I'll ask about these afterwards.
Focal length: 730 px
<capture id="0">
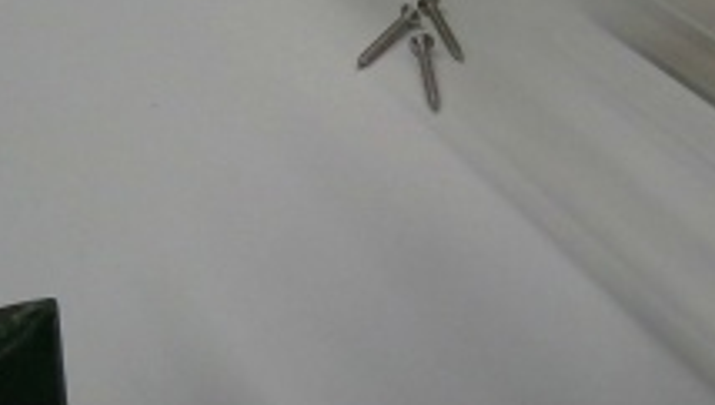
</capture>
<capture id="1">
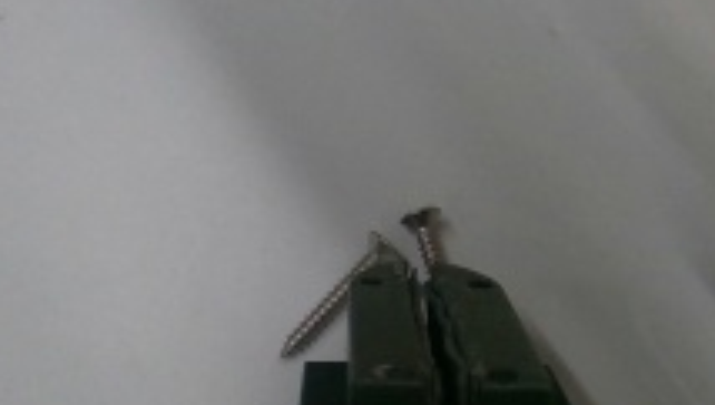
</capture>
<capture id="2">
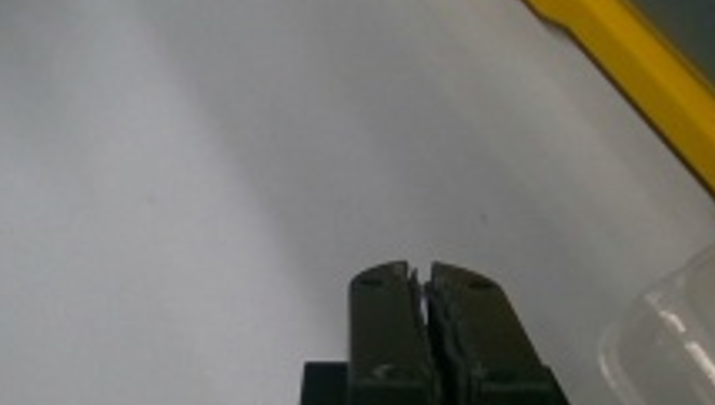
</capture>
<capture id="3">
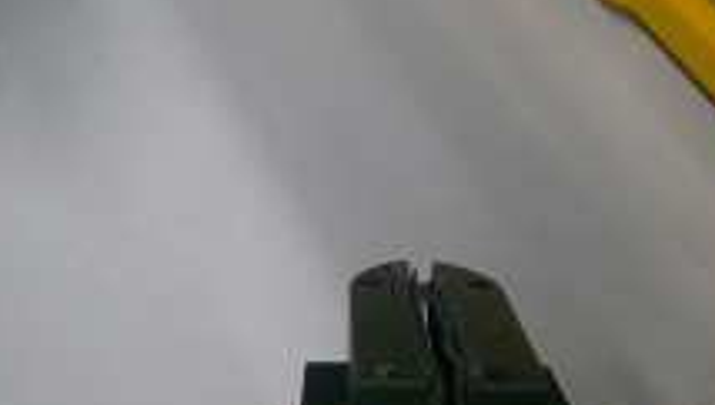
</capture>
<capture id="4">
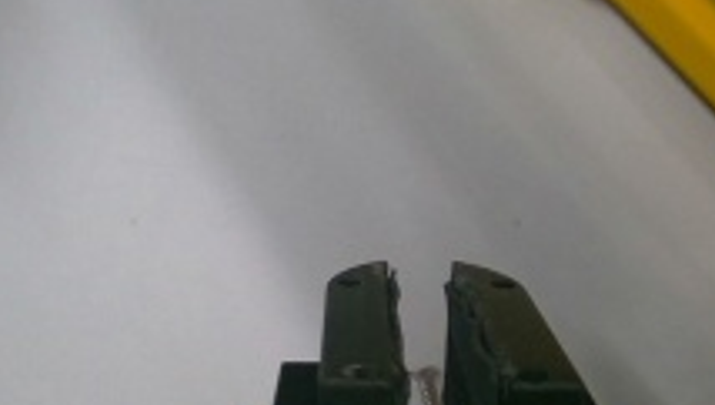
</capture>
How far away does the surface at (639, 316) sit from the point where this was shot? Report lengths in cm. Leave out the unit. 18.4
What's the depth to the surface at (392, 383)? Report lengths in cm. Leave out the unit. 7.4
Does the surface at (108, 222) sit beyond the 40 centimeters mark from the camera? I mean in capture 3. no
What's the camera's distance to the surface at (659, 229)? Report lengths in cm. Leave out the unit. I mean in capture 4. 19.4
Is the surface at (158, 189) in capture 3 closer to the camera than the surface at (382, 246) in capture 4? no
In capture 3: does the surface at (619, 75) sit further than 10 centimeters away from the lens yes
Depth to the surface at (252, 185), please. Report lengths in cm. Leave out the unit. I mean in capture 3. 22.3
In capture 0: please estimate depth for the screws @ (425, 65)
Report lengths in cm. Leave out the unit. 20.5
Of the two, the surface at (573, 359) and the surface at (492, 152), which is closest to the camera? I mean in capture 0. surface at (573, 359)
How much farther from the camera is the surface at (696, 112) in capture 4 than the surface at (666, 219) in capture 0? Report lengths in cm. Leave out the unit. 3.7
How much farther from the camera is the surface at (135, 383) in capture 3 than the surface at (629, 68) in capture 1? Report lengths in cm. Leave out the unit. 6.2
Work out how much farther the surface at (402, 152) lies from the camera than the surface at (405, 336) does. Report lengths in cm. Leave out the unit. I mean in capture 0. 3.3
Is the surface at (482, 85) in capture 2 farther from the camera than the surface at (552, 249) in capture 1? yes
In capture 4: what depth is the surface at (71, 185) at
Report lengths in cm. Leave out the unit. 20.7
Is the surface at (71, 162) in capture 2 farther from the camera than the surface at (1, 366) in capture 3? yes
